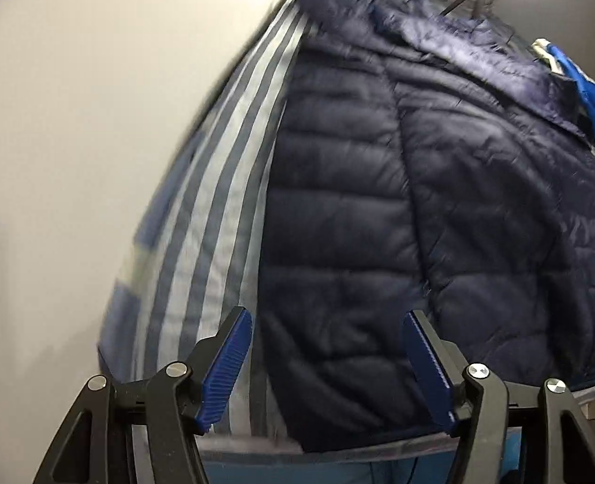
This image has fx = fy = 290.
(1) Tell me the distance from the viewpoint to point (326,432).
Solution: about 132 mm
(2) When you look at this picture and think about how far things are from the camera, which would you say is nearer, point (389,107) or point (533,381)?
Solution: point (533,381)
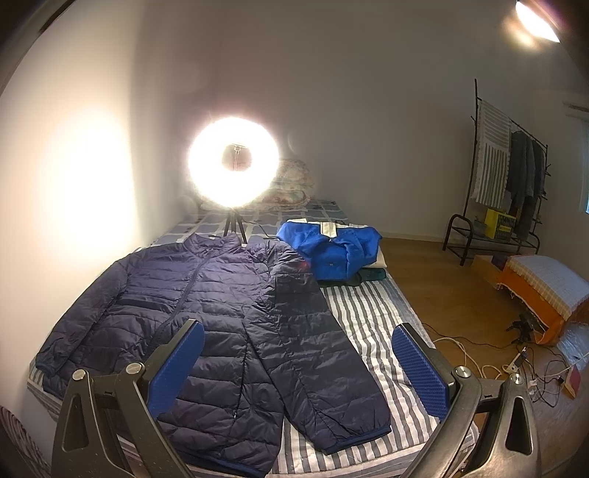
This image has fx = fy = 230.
(3) Tell me the distance from the viewpoint to point (130,368).
Solution: about 62 mm
(4) When you look at this picture and think about how far things are from the camera, which would you say is nearer, point (384,125) or point (240,121)?
Solution: point (240,121)
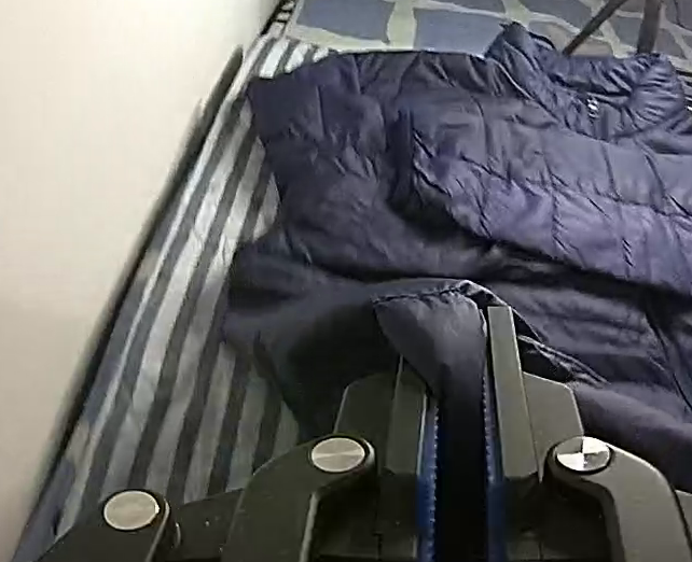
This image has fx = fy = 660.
(5) Tell me the distance from the viewpoint to point (154,173).
Solution: about 483 mm
(6) When you look at this picture and think about how far things are from the camera, which would you say is nearer, point (136,78) or point (672,165)?
Solution: point (136,78)
